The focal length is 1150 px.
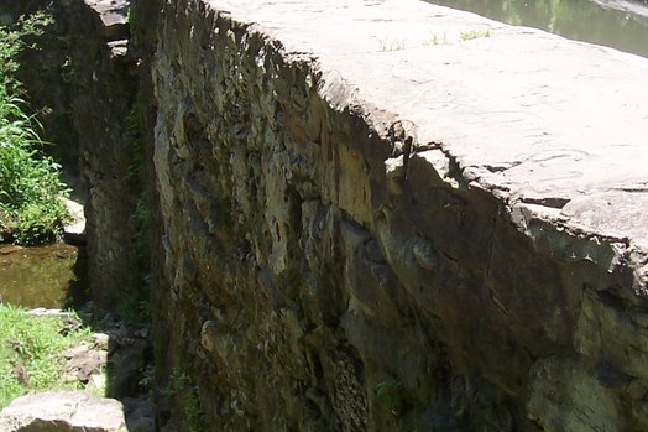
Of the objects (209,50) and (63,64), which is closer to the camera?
(209,50)

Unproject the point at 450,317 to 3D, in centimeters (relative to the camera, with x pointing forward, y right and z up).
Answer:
(228, 25, -20)

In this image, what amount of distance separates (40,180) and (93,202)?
245 centimetres

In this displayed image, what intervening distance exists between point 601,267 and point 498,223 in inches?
12.5

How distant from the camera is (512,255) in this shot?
78.5 inches

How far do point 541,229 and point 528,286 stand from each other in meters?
0.12

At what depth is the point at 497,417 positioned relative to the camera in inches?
87.1

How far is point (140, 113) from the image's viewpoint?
25.3 ft

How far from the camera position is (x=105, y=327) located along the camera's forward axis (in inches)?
339

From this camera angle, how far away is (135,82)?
7.95 metres

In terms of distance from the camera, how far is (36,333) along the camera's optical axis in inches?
322

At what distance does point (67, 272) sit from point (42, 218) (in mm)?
1026

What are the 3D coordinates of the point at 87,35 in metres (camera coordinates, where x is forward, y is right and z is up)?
(9.34, -1.87, 1.44)

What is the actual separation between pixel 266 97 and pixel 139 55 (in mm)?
3964

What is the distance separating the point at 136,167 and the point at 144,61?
100 centimetres

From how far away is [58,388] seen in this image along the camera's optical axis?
756 centimetres

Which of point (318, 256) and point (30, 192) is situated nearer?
point (318, 256)

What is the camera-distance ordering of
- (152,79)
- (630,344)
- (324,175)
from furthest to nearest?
(152,79)
(324,175)
(630,344)

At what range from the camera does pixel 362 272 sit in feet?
9.09

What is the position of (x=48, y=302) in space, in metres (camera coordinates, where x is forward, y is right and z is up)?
(10.08, -2.32, -0.73)

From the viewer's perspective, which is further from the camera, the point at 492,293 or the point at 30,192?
the point at 30,192

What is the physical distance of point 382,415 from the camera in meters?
2.78

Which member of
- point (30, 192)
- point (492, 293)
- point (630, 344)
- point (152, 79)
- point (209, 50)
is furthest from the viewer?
point (30, 192)
